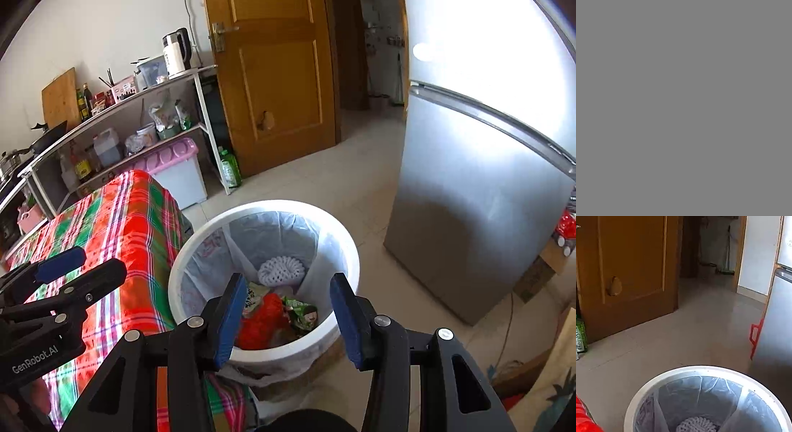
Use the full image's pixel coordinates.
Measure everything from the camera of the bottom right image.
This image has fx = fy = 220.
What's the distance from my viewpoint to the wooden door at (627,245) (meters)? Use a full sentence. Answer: The distance between the lens and the wooden door at (627,245) is 1.22 meters.
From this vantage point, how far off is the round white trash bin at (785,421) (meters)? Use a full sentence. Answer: The distance between the lens and the round white trash bin at (785,421) is 0.27 meters.
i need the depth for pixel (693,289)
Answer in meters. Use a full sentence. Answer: From where the picture was taken, pixel (693,289) is about 2.43 meters away.
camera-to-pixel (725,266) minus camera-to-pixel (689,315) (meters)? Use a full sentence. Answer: The additional distance from the camera to pixel (725,266), beyond pixel (689,315), is 1.85 meters.
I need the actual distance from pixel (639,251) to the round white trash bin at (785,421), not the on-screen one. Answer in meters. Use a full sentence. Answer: Taking depth into account, pixel (639,251) and the round white trash bin at (785,421) are 1.27 meters apart.
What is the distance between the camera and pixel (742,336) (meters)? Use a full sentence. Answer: Pixel (742,336) lies at roughly 1.55 meters from the camera.
